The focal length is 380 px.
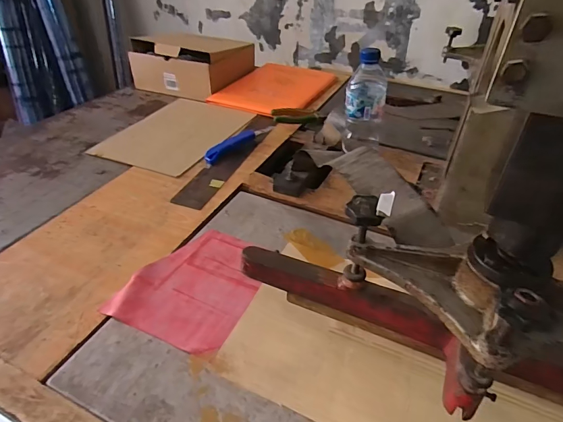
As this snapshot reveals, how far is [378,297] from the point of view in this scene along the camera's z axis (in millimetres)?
391

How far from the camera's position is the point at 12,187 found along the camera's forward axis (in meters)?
0.70

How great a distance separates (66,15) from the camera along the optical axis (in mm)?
1878

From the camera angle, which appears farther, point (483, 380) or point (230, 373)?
point (230, 373)

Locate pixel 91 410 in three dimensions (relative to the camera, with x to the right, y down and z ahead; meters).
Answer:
(-0.189, 0.199, 0.380)

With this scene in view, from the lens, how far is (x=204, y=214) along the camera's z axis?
0.65m

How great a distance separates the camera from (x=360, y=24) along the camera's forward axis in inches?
63.02

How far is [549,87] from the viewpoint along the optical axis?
208mm

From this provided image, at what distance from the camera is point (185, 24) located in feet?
6.61

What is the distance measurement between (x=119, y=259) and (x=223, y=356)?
23.3 cm

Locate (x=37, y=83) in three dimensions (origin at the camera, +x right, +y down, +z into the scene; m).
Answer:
(-1.252, -0.656, 1.962)

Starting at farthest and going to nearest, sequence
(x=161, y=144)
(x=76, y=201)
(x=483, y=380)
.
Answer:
1. (x=161, y=144)
2. (x=76, y=201)
3. (x=483, y=380)

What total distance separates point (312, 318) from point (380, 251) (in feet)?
0.53

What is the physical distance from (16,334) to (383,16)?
5.285 ft

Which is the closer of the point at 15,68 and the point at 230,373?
the point at 230,373

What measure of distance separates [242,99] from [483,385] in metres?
0.95

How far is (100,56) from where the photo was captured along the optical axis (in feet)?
7.12

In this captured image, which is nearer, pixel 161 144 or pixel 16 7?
pixel 161 144

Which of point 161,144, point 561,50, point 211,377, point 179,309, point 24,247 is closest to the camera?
point 561,50

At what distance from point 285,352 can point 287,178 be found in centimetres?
34.8

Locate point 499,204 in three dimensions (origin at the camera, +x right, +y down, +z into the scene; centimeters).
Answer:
(14.8, -0.4, 26.1)

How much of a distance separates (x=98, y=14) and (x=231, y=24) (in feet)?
2.46

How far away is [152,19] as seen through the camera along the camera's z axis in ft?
6.90
